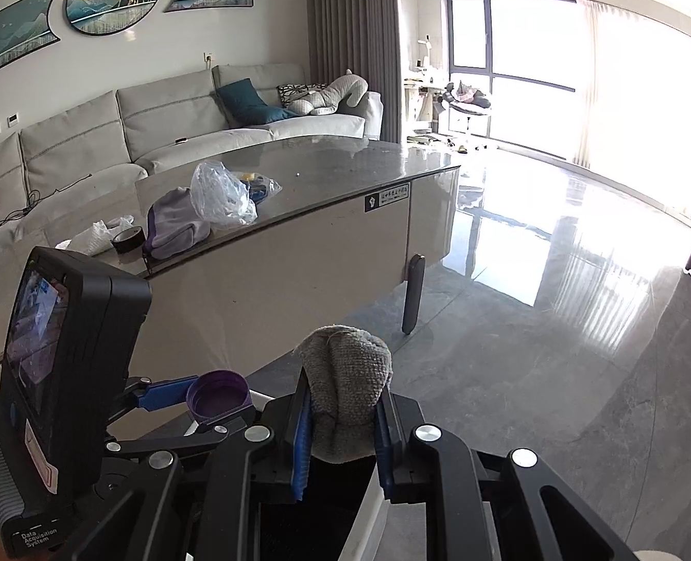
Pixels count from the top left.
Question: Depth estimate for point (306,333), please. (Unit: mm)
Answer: 537 millimetres

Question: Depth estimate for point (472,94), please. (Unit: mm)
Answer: 2922 millimetres

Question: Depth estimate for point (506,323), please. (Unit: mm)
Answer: 808 millimetres

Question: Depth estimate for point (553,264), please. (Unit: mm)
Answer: 1100 millimetres

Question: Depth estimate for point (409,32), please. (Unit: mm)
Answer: 2958 millimetres

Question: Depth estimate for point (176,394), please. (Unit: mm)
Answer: 182 millimetres

